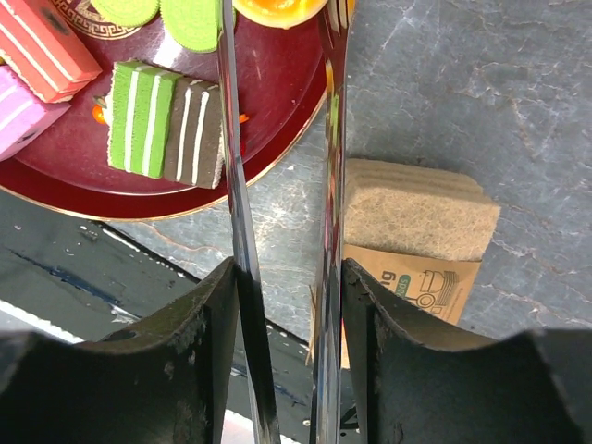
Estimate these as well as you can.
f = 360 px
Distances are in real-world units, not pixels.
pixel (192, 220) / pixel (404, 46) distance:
7.7 in
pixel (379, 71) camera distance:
9.4 in
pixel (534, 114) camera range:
9.9 in
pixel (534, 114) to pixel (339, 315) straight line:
8.5 in
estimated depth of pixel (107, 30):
8.8 in
